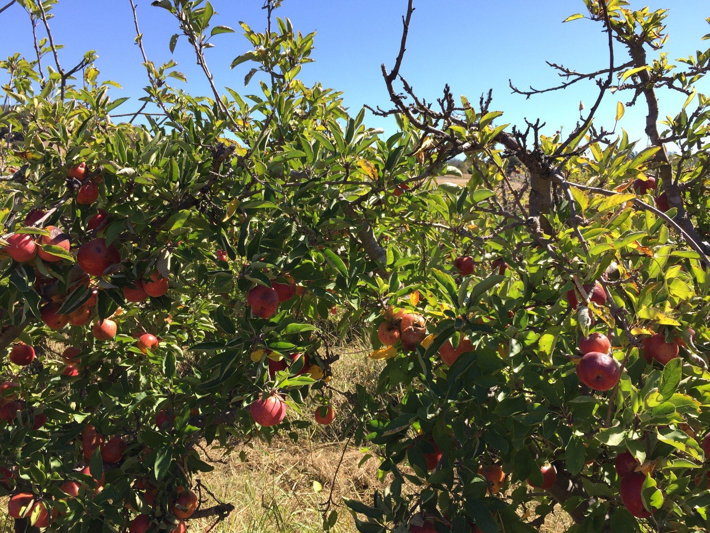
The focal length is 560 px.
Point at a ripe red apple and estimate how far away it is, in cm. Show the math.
Position in the image: (598, 371)
Edges: (578, 364), (620, 378)
Span in the image = √((620 − 578)² + (378 − 364)²) = 44 px
Actual span ≈ 7.4 cm
Depth = focal length × actual span ÷ span in the image = 560 × 7.4 ÷ 44 = 94.2 cm
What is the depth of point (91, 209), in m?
1.230
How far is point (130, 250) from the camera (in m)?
1.227
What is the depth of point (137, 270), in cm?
120.9
